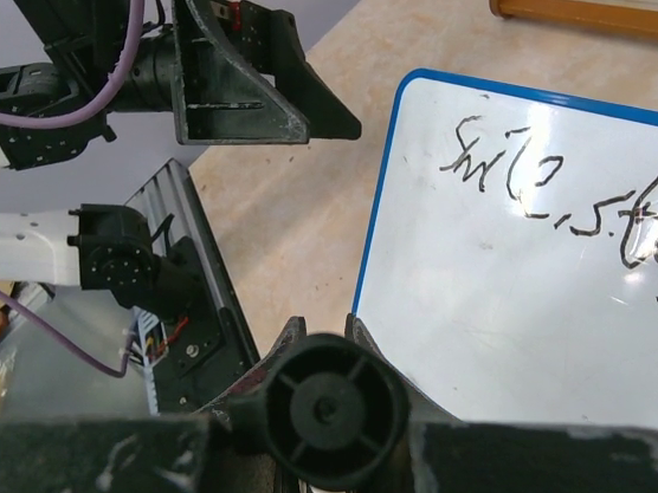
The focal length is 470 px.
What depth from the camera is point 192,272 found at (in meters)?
0.570

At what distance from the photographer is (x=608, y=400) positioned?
0.218 m

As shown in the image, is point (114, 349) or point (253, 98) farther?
point (114, 349)

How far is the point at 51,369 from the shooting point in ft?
2.174

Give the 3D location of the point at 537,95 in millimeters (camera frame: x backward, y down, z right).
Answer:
(-231, -76, 105)

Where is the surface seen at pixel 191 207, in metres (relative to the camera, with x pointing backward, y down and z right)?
(-0.665, -0.055, -0.195)

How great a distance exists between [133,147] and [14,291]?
14.90 inches

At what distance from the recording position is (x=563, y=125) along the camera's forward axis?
8.74 inches

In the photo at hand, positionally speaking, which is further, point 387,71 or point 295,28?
point 387,71

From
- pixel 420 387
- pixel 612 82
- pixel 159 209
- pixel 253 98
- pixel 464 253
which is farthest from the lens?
pixel 159 209

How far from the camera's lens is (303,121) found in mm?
290

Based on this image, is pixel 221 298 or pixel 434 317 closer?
pixel 434 317

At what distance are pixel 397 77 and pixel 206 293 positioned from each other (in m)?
0.337

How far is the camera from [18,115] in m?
0.340

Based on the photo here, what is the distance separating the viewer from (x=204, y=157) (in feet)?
2.366

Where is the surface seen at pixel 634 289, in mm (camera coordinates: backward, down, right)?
(-204, 19, 138)

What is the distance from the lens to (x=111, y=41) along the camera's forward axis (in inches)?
13.33

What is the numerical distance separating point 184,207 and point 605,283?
0.577 m

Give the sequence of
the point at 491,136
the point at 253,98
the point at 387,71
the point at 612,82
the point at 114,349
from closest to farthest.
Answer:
the point at 491,136 < the point at 253,98 < the point at 612,82 < the point at 387,71 < the point at 114,349

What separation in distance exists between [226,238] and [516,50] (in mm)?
387

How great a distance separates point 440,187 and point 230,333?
0.970 feet

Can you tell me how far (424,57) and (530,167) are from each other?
1.150ft

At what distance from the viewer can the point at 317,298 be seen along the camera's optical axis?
0.453 meters
